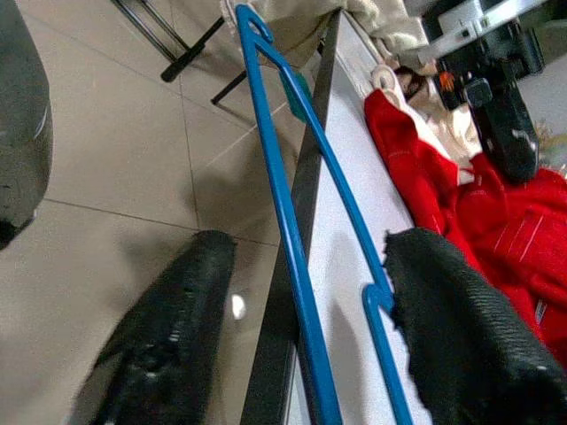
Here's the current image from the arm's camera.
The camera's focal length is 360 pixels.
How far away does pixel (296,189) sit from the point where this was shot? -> 0.180 meters
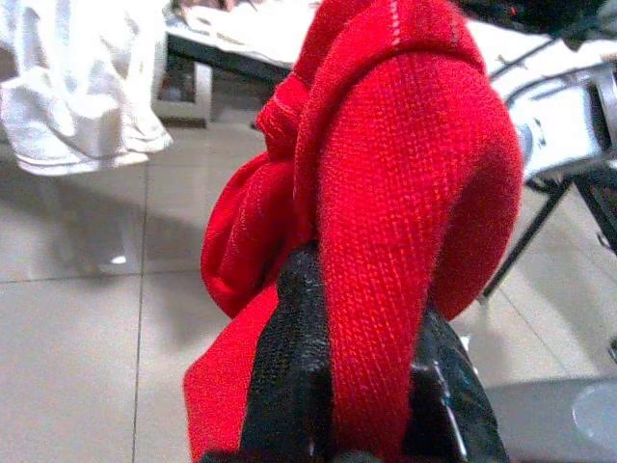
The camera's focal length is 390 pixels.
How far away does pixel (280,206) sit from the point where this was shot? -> 0.107 meters
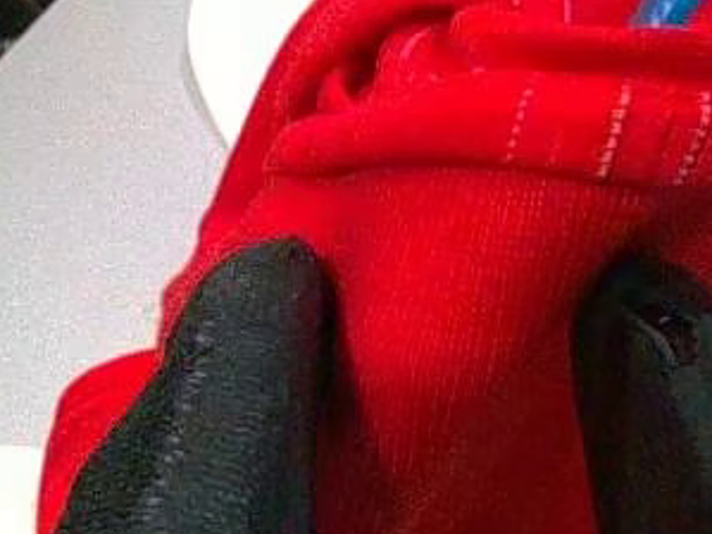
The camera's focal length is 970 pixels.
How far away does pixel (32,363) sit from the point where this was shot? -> 0.407 meters
